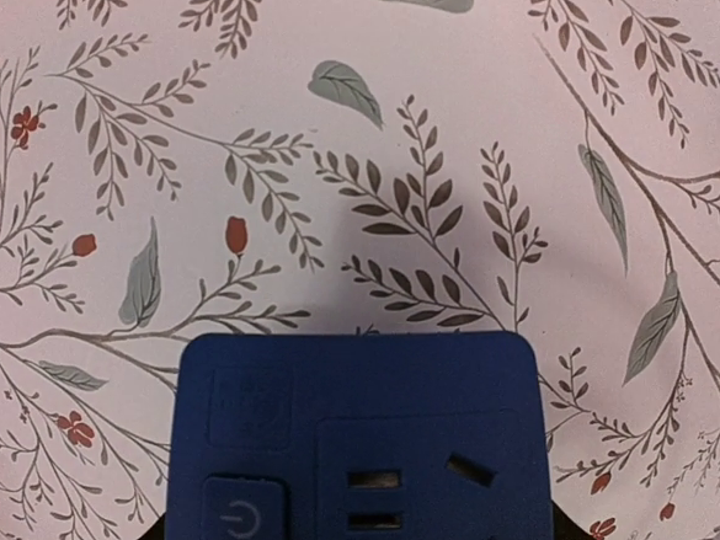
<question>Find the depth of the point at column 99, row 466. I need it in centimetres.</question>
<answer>Approximately 12.2cm</answer>
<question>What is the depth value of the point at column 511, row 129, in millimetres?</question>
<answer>Approximately 105mm</answer>
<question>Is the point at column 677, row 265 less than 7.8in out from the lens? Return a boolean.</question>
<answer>True</answer>
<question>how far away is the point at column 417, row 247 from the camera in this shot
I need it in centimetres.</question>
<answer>Approximately 11.0cm</answer>
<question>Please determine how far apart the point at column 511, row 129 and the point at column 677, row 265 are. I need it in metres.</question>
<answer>Approximately 0.075m</answer>
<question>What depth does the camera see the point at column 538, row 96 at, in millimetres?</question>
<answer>Approximately 103mm</answer>
